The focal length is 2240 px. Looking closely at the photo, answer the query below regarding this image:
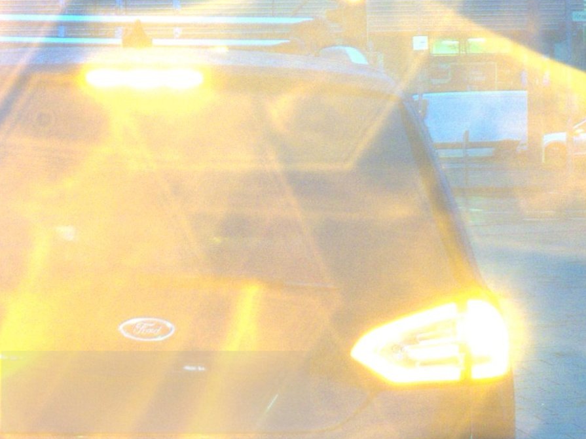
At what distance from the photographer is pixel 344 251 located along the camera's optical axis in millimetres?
4777

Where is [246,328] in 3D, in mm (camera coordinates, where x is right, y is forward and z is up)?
(-98, 4727, -227)

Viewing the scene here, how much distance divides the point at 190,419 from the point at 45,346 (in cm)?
34

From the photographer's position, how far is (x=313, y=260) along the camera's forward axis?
186 inches

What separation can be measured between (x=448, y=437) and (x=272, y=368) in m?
0.40

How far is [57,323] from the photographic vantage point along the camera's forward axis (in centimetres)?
474

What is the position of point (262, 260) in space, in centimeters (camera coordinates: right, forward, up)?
(-6, 473, -8)

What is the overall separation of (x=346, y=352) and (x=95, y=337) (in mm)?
531

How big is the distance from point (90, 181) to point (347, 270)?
578 millimetres

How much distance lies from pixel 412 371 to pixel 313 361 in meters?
0.24

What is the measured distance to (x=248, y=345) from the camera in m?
4.70

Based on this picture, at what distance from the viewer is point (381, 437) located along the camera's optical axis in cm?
476

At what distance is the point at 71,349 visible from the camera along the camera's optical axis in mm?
4730

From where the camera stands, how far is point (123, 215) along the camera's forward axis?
4.73 m

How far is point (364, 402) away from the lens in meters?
4.77

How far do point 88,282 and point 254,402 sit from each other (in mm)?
429

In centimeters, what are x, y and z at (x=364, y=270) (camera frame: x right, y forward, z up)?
(15, 479, -11)

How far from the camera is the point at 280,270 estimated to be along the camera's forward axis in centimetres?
477
